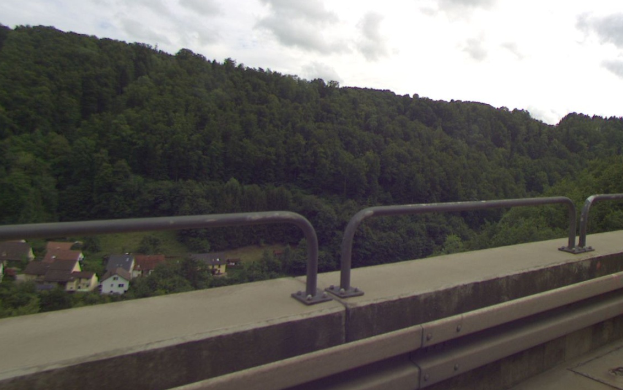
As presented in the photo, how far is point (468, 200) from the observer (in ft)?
10.2

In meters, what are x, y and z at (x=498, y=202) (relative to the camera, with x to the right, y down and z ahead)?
(1.17, 0.05, 3.31)

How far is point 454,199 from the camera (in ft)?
10.0

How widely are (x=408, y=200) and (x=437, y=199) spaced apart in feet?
0.81

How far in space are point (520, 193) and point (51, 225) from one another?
8.44 ft

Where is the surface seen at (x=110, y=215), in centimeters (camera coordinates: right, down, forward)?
(-69, 7, 200)

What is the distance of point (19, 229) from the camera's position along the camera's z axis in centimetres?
184

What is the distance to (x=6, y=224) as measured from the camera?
6.04ft

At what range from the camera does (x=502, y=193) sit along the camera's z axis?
3.21 metres

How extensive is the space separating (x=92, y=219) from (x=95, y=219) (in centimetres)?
1

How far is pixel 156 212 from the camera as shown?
210cm

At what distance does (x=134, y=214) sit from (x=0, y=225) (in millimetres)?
402

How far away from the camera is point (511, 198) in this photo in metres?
3.33

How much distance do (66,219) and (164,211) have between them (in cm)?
33

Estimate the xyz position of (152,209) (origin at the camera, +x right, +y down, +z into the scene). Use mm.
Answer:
(-564, 48, 2049)

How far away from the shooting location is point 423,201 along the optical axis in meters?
2.94

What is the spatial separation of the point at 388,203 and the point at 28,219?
1605 millimetres

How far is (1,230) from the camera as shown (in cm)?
183
